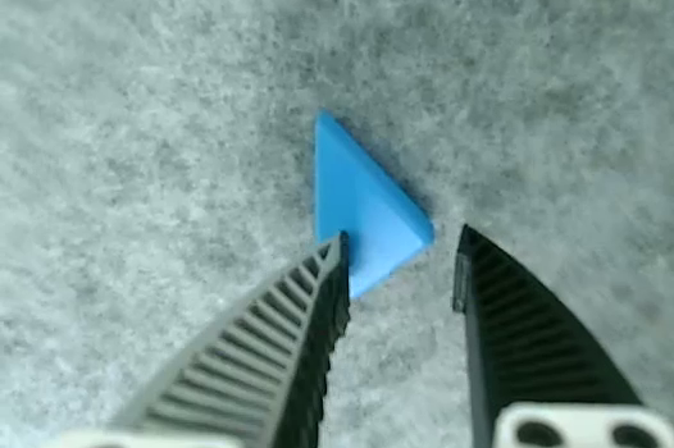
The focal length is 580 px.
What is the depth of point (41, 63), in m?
0.105
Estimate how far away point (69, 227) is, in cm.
11.7
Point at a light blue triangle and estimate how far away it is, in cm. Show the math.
Pixel: (360, 202)
Endpoints: (315, 225), (384, 171)
Size in the image = √((384 - 315)² + (225 - 171)²) = 88 px
Real size ≈ 1.7 cm
Distance from the camera = focal length · real size / size in the image = 580 · 1.7 / 88 = 11.2 cm
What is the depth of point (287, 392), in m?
0.083
